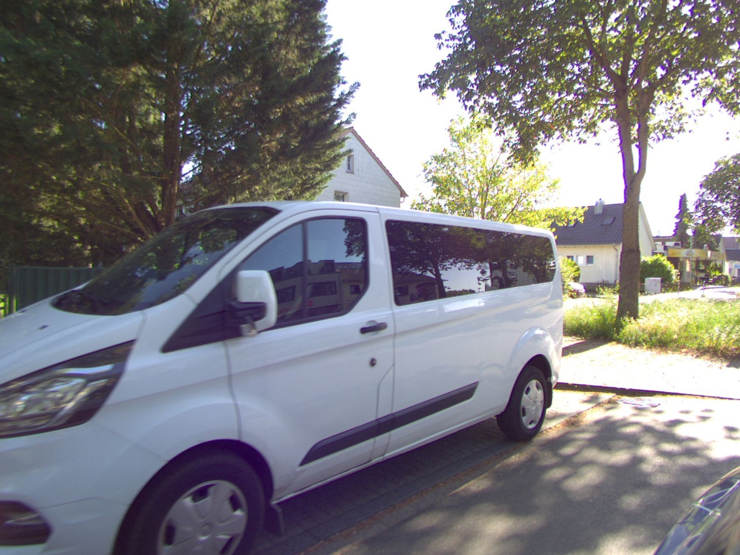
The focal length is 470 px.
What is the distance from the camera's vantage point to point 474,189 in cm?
2575

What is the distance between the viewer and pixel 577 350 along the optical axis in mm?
8632

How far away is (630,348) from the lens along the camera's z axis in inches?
355

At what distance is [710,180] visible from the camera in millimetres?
33756

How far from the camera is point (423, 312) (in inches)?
128

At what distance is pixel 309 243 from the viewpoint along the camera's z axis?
267cm

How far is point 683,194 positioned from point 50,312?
2780 inches

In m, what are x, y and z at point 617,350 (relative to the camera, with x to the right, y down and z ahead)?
(4.44, 1.26, 8.80)

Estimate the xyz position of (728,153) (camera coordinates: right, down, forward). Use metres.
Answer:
(25.60, -8.60, 35.53)

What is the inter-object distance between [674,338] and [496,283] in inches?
310

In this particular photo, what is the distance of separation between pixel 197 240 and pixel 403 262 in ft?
4.50

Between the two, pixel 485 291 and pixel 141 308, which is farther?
pixel 485 291

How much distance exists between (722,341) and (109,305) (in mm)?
11157

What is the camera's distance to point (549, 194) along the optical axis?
84.4ft

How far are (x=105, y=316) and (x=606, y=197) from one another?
44.6 m

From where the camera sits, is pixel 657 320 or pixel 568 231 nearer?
pixel 657 320

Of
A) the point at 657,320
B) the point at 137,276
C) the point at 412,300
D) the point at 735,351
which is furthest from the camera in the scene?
the point at 657,320

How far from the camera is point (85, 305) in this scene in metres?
2.47

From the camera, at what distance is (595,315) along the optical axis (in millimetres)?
10750

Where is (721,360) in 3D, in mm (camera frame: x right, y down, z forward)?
(5969, 1351, 8464)

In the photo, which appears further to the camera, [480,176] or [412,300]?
[480,176]

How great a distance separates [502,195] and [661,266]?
1928 cm

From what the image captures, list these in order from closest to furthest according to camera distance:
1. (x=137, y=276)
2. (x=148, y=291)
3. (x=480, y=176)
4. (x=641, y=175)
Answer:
(x=148, y=291) → (x=137, y=276) → (x=641, y=175) → (x=480, y=176)
